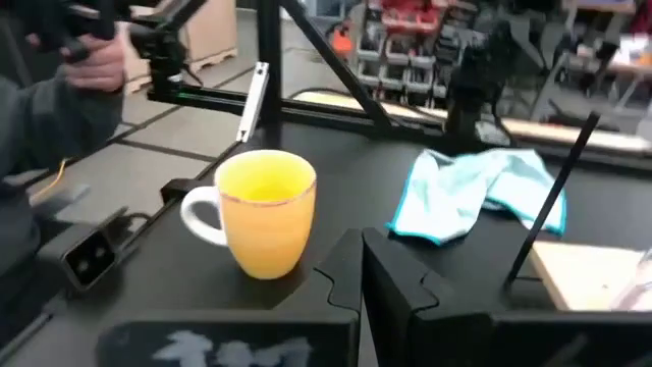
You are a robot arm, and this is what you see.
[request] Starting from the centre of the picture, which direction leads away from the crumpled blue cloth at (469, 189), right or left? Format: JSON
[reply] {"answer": "left"}
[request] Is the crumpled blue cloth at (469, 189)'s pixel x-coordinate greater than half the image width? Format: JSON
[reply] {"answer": "yes"}
